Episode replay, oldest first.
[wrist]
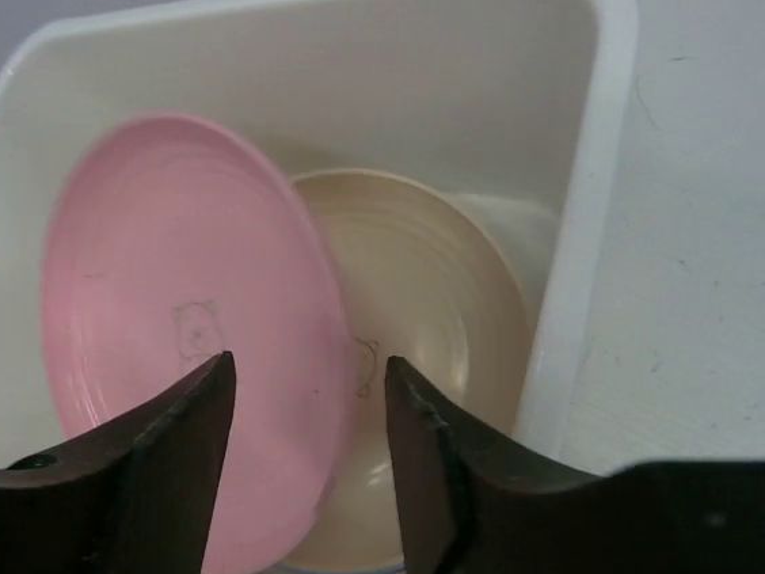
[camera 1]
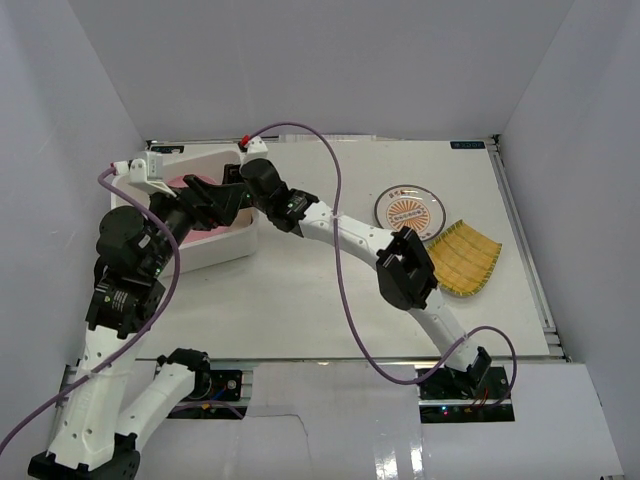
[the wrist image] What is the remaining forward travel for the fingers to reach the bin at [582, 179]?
40 millimetres.
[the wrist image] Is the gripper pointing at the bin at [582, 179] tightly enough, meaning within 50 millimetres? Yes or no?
No.
